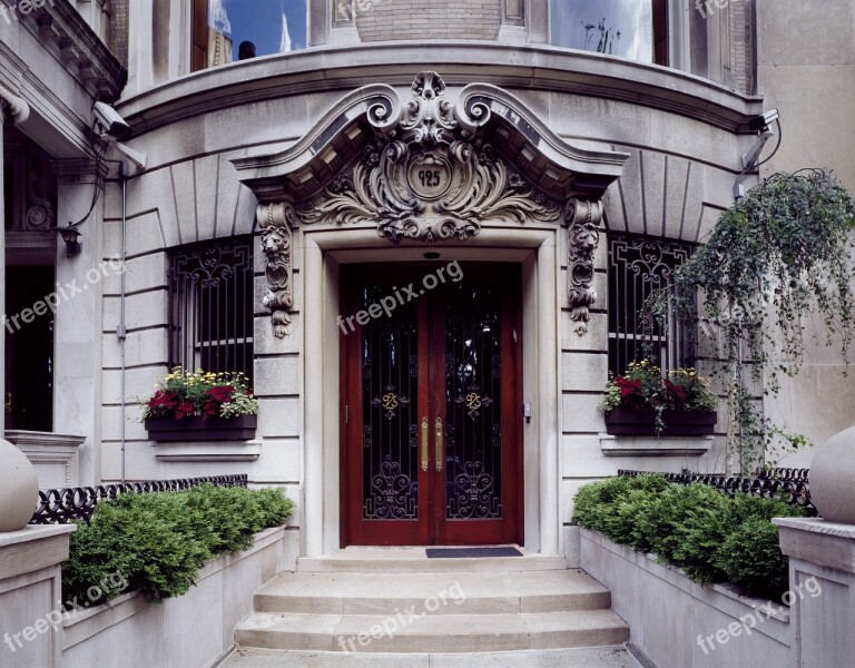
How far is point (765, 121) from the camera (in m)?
10.95
